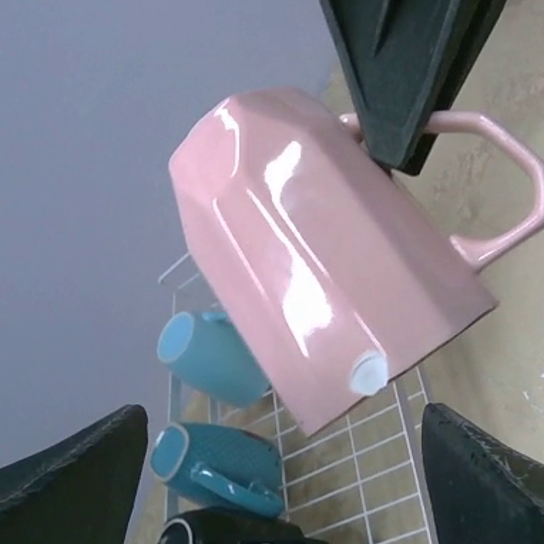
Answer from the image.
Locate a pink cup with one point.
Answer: (x=321, y=259)
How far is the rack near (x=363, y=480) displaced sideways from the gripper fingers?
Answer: Right by 5.6 cm
